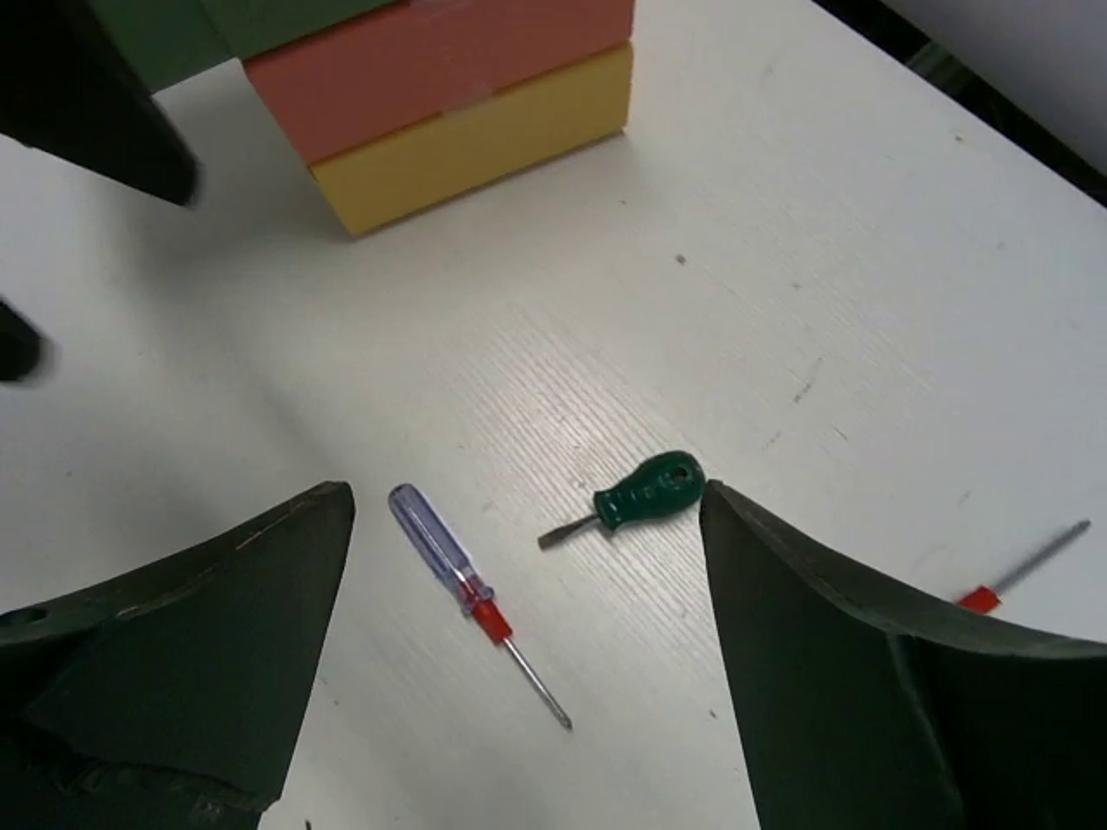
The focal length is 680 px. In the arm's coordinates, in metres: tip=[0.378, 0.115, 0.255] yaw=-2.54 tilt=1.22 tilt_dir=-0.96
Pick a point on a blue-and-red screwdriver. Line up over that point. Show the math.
Blue-and-red screwdriver: at (450, 566)
Going straight down, the gripper lands at: (558, 595)
Gap right in the picture ~ -0.059 m
Gap up in the picture ~ 0.014 m
Picture right, in the arm's axes = (cos(yaw), sin(yaw)) = (cos(-2.54), sin(-2.54)) = (-0.824, -0.566)
Picture up, in the arm's axes = (-sin(yaw), cos(yaw)) = (0.566, -0.824)
Move = gap right * picture right + gap up * picture up = -0.059 * (-0.824, -0.566) + 0.014 * (0.566, -0.824) = (0.057, 0.022) m
Target = tip + move = (0.378, 0.115) + (0.057, 0.022) = (0.435, 0.137) m
Length of the move = sqrt(0.057**2 + 0.022**2) = 0.061 m
Lined up before the move (within 0.02 m)? 0.061 >= 0.02, so no
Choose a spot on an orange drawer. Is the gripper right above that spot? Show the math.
Orange drawer: at (433, 61)
Going straight down, the gripper lands at: (558, 595)
Gap right in the picture ~ -0.061 m
Gap up in the picture ~ 0.249 m
Picture right, in the arm's axes = (cos(yaw), sin(yaw)) = (cos(-2.54), sin(-2.54)) = (-0.824, -0.566)
Picture up, in the arm's axes = (-sin(yaw), cos(yaw)) = (0.566, -0.824)
Move = gap right * picture right + gap up * picture up = -0.061 * (-0.824, -0.566) + 0.249 * (0.566, -0.824) = (0.191, -0.171) m
Target = tip + move = (0.378, 0.115) + (0.191, -0.171) = (0.569, -0.056) m
Length of the move = sqrt(0.191**2 + (-0.171)**2) = 0.256 m
Lined up (within 0.02 m)? 0.256 >= 0.02, so no
